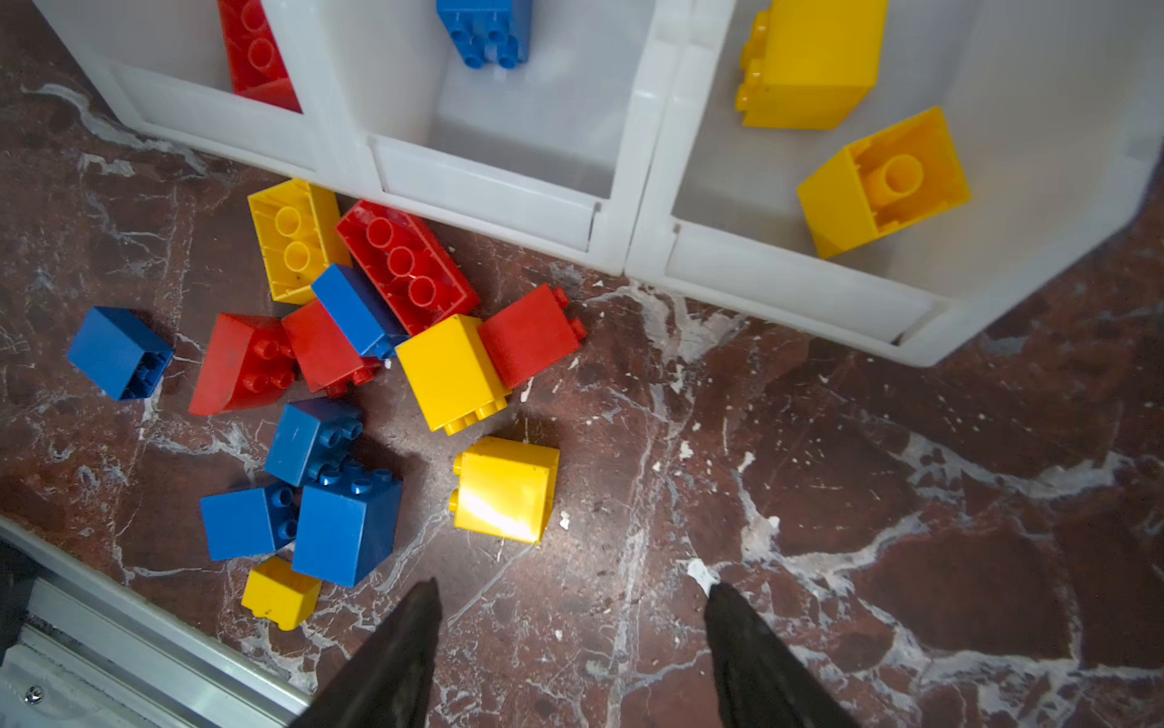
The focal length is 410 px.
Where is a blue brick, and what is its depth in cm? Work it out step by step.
Location: (248, 519)
Endpoints: (244, 490), (257, 555)
Apparent size = √((257 - 244)² + (555 - 490)²) = 66 px
Real size ≈ 3.2 cm
Depth = focal length × real size / apparent size = 410 × 3.2 / 66 = 19.9 cm
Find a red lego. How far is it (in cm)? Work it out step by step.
Location: (531, 337)
Endpoints: (512, 304), (550, 365)
Apparent size = √((550 - 512)² + (365 - 304)²) = 72 px
Real size ≈ 3.1 cm
Depth = focal length × real size / apparent size = 410 × 3.1 / 72 = 17.7 cm
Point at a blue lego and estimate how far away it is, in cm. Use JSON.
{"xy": [119, 352], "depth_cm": 21.6}
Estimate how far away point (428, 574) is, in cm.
21.6
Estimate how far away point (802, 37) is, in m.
0.150
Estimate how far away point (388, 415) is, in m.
0.215
